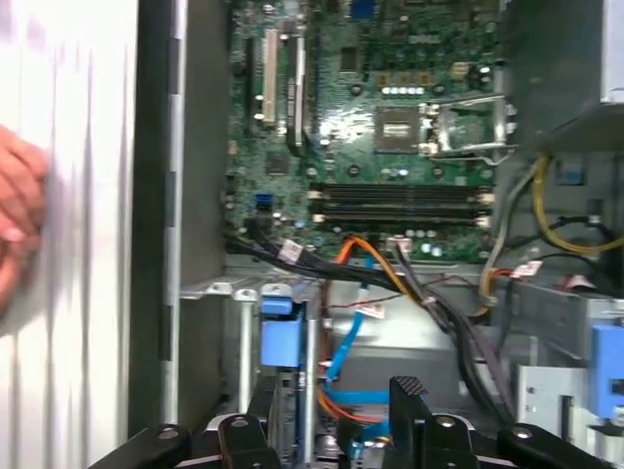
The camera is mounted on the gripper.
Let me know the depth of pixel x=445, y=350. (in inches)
about 14.7 in

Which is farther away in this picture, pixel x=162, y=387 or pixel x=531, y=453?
pixel x=162, y=387

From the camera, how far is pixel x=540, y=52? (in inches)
about 11.4 in

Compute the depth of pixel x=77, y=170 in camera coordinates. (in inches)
about 16.4 in

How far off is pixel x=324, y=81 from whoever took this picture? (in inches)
about 14.6 in

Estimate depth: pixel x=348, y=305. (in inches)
about 12.8 in

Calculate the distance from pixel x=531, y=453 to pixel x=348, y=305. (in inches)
about 8.9 in

